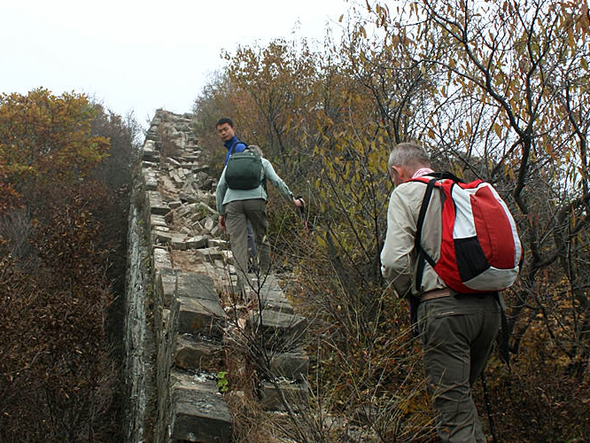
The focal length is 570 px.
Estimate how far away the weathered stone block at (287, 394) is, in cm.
386.9
